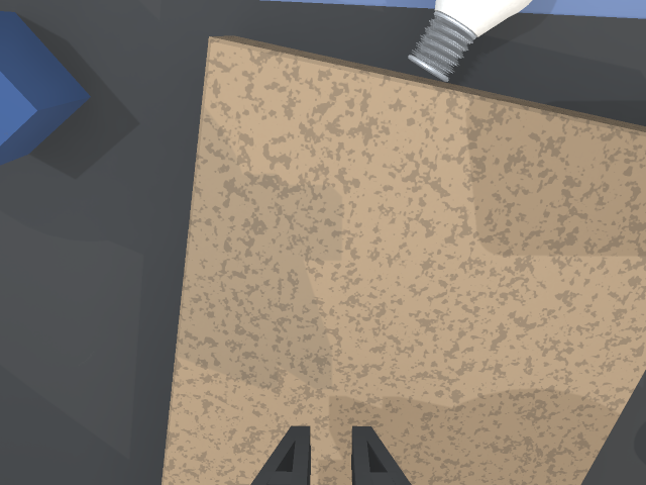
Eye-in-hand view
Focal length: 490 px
Q1. 23 centimetres — is the box at pixel (403, 276) closer than that to the camera?
Options: No | Yes
A1. Yes

Q2. What's the camera's distance to the point at (90, 349)?
Options: 17.0 centimetres | 25.3 centimetres
A2. 17.0 centimetres

Q3. Which is farther away in this picture, the point at (349, 323) or the point at (126, 437)?
Options: the point at (126, 437) | the point at (349, 323)
A3. the point at (126, 437)

Q4. Which is further off, the point at (90, 26) or the point at (145, 399)?
Options: the point at (145, 399) | the point at (90, 26)
A4. the point at (145, 399)

Q5. How far off is the point at (347, 50) from whoever took this picture?
Options: 23.0 centimetres | 13.1 centimetres
A5. 13.1 centimetres

